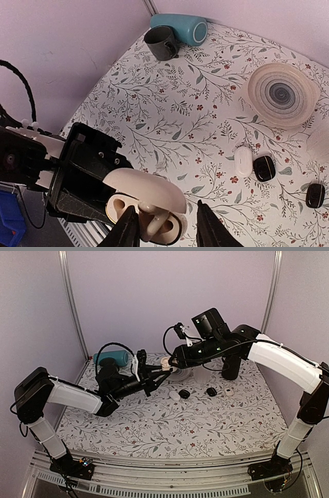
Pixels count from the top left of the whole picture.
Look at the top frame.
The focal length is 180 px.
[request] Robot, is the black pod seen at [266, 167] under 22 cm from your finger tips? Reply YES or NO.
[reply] NO
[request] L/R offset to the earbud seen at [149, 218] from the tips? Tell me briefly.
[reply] About 1.0 cm to the left.
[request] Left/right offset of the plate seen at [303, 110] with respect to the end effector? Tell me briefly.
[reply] Looks like 33.4 cm to the right.
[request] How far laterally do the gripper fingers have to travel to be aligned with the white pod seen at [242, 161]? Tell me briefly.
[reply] Best guess: 16.1 cm to the right.
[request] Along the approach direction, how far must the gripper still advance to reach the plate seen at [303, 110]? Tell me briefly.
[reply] The plate seen at [303, 110] is 24.9 cm ahead.
